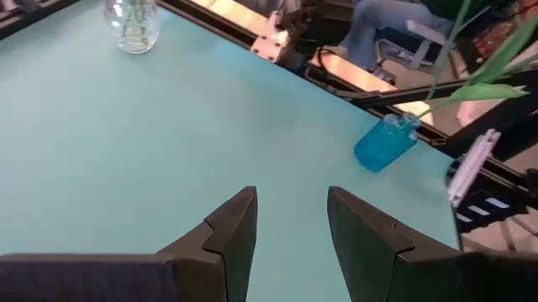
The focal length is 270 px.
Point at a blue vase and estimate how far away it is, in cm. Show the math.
Location: (389, 138)
Edges: (360, 162), (416, 117)
Apparent size = √((416 − 360)² + (162 − 117)²) = 72 px
Physical size ≈ 11.2 cm
Distance from the camera = focal length × physical size ÷ apparent size = 270 × 11.2 ÷ 72 = 42.0 cm
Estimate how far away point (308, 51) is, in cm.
47.0
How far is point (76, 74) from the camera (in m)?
0.36
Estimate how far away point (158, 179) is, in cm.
32.6
